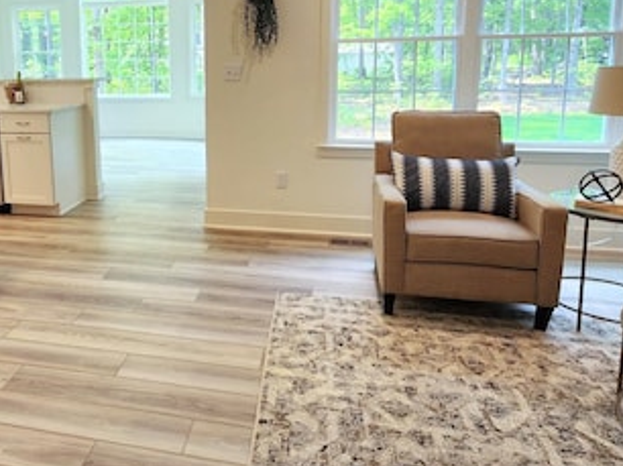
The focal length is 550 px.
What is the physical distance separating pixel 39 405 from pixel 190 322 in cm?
87

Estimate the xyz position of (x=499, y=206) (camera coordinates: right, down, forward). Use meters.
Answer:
(0.94, -0.17, 3.20)

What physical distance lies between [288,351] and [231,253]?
1.27m

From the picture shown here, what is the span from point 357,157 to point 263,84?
85 centimetres

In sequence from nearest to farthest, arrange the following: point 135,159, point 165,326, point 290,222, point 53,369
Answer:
1. point 53,369
2. point 165,326
3. point 290,222
4. point 135,159

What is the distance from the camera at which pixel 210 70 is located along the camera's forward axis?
3872 mm

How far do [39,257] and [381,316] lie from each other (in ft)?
7.14

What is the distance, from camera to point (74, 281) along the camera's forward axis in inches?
124

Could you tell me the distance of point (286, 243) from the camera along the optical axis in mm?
4028

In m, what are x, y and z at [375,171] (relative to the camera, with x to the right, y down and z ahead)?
(0.35, -0.38, 3.46)

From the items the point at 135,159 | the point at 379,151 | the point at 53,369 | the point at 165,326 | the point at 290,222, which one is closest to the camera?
the point at 53,369

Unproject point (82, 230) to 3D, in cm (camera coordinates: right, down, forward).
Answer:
(-175, 0, 402)

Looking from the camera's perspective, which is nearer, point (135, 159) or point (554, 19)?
point (554, 19)

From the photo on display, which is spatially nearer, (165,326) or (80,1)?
(165,326)

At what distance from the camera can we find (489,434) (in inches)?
87.7

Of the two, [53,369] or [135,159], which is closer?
[53,369]

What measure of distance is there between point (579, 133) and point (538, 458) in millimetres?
2554

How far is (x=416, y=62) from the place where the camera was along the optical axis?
12.9ft

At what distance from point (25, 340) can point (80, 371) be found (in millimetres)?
405

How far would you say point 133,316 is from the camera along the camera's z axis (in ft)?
9.26

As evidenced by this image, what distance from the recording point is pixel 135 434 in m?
2.01

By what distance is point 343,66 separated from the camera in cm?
397

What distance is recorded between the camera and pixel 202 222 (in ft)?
14.2
